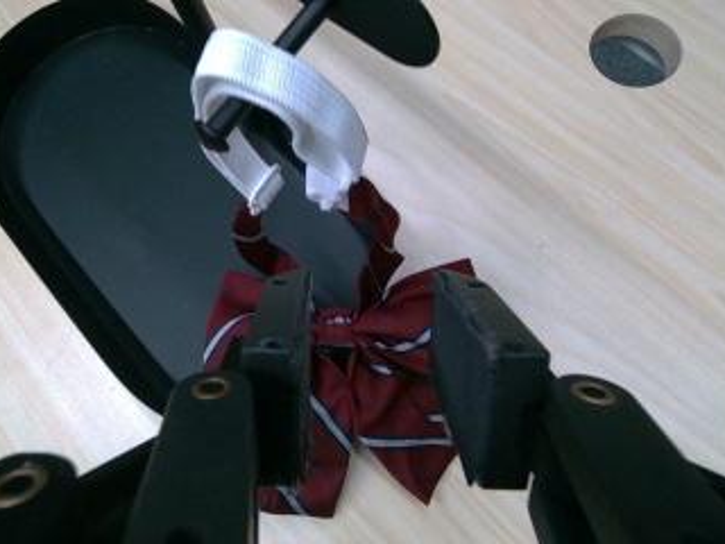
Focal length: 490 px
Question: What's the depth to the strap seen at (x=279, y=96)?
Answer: About 9.4 centimeters.

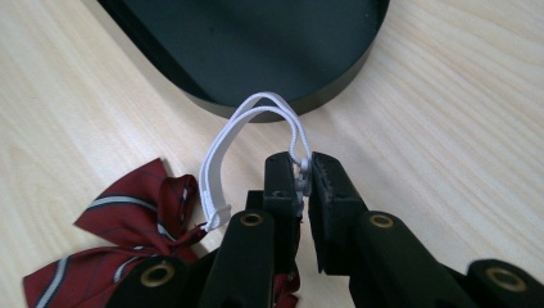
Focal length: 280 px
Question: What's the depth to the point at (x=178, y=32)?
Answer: About 19.4 centimeters.

